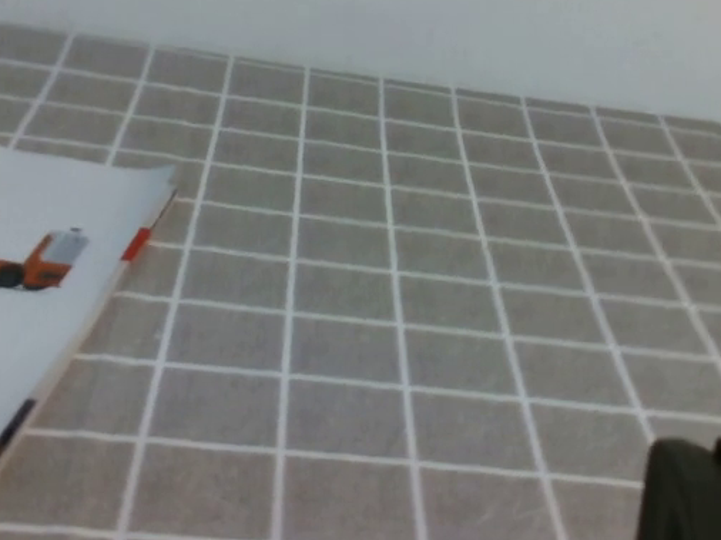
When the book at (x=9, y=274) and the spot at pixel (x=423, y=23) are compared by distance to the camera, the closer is the book at (x=9, y=274).
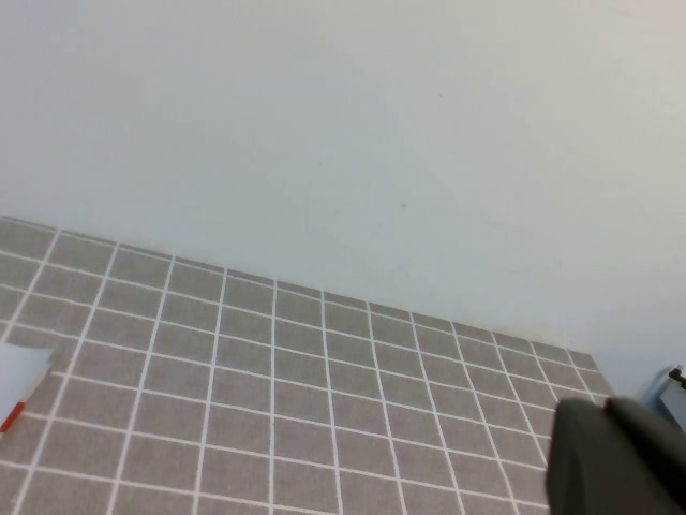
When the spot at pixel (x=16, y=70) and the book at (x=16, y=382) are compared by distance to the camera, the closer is the book at (x=16, y=382).
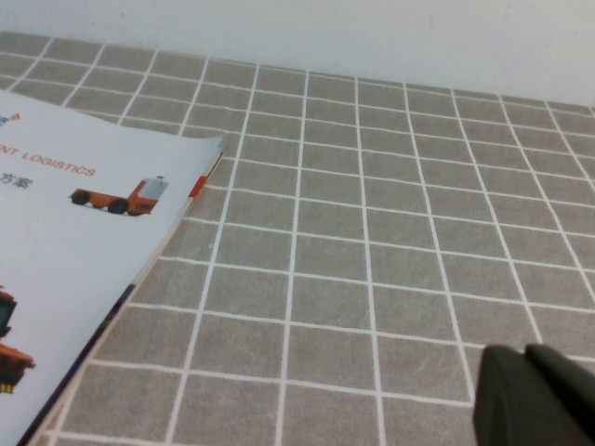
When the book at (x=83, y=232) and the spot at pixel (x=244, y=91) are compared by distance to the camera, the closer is the book at (x=83, y=232).
